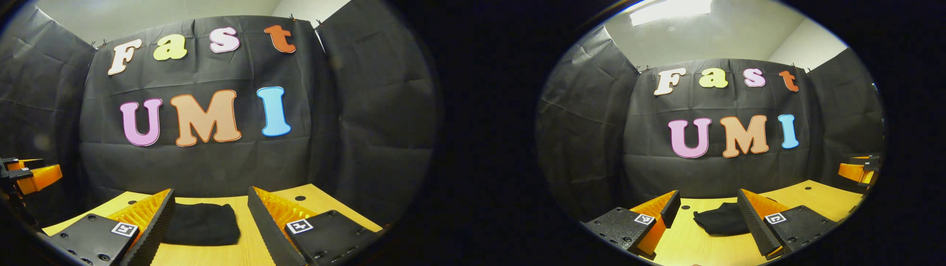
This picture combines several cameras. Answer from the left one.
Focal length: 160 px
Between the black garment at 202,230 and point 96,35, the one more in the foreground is the black garment at 202,230.
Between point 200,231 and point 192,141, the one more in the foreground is point 200,231.
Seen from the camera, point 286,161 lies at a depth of 32.5 inches.
